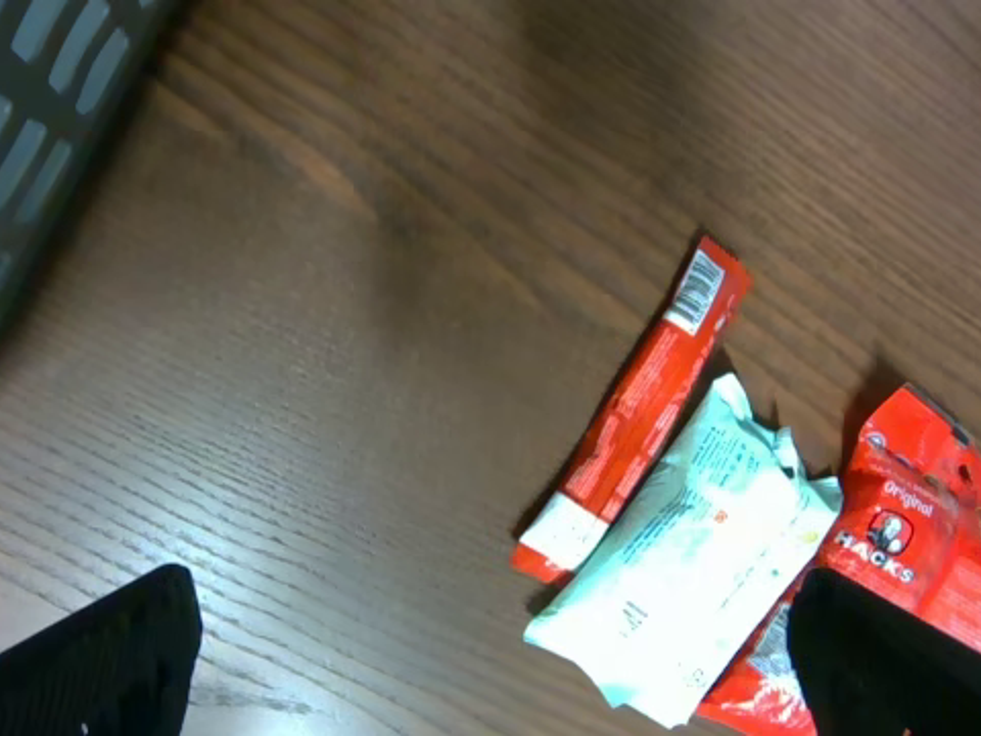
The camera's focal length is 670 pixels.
**Is the fingertip distance to the red snack pouch located at column 618, row 450 shorter than 4 inches?
(A) No (B) Yes**
A

